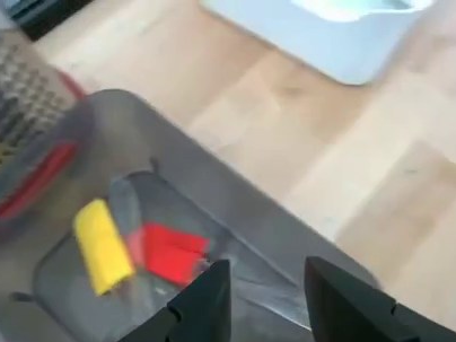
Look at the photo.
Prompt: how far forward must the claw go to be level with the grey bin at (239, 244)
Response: ~0.132m

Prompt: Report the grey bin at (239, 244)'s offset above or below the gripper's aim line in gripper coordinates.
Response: 0.055m down

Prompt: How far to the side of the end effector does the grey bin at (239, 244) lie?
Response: 0.005m to the left

